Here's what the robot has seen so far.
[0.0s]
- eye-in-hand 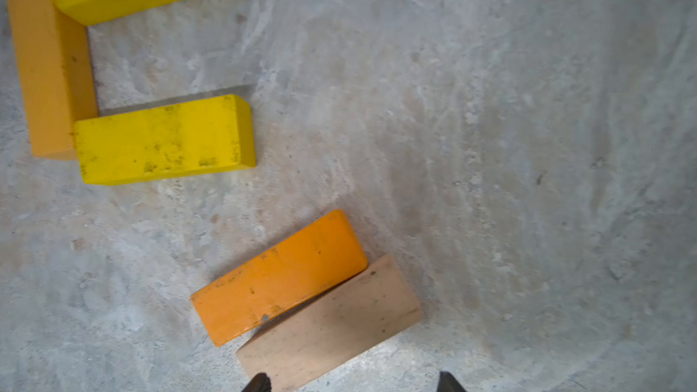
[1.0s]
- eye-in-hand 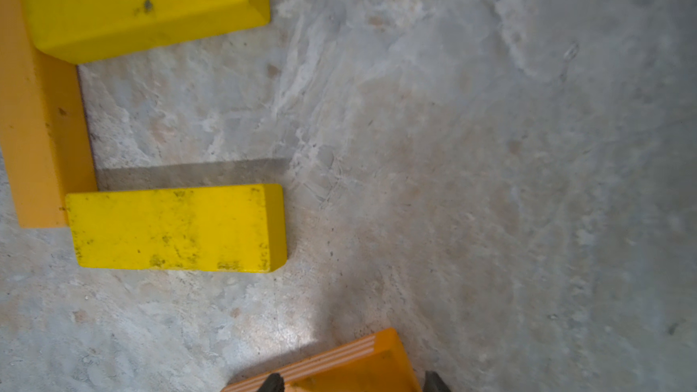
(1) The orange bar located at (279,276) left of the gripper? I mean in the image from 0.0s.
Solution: Yes.
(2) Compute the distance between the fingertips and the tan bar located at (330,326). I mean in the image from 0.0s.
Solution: 0.03 m.
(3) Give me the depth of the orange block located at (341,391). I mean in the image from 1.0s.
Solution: 0.10 m.
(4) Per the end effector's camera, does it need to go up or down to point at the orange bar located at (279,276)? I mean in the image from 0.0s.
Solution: Up.
